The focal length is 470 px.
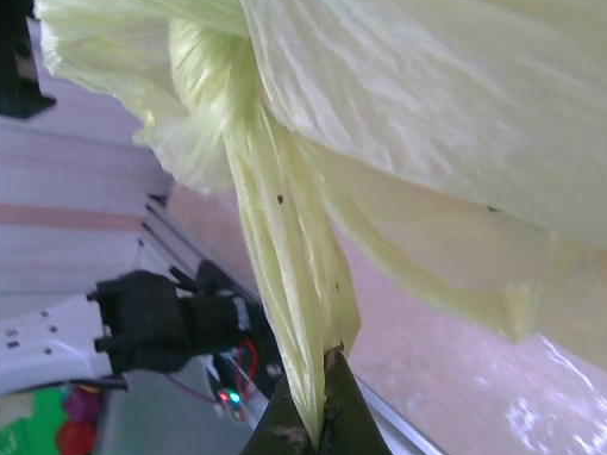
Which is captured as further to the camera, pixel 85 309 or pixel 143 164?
pixel 143 164

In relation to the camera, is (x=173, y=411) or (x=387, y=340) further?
(x=173, y=411)

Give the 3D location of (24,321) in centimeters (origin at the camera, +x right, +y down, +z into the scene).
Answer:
(-23.4, 7.8, 39.6)

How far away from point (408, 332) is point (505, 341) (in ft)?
0.24

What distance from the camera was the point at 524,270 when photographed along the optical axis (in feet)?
0.93

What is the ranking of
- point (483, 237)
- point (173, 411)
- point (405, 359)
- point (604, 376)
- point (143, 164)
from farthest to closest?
1. point (143, 164)
2. point (173, 411)
3. point (405, 359)
4. point (483, 237)
5. point (604, 376)

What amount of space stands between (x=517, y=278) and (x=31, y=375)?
0.37m

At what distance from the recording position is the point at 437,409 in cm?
32.6

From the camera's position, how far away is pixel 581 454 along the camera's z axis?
255 millimetres

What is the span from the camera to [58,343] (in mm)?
388

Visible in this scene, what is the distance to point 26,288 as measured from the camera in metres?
0.69

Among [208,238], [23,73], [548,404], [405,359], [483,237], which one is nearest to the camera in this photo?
[23,73]

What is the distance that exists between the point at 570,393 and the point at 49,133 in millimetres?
660

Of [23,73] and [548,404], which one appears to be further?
[548,404]

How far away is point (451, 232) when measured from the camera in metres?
0.32

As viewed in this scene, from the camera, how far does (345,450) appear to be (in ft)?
0.20

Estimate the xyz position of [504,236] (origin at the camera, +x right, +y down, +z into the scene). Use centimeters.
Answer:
(12.7, 0.6, 29.3)

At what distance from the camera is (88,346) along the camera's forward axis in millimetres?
393

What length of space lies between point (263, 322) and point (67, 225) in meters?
0.39

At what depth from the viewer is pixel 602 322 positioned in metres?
0.25

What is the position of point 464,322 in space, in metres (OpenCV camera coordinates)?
(0.108, 0.063, 0.312)

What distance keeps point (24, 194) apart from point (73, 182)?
0.208 feet

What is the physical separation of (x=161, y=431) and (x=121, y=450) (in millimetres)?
168
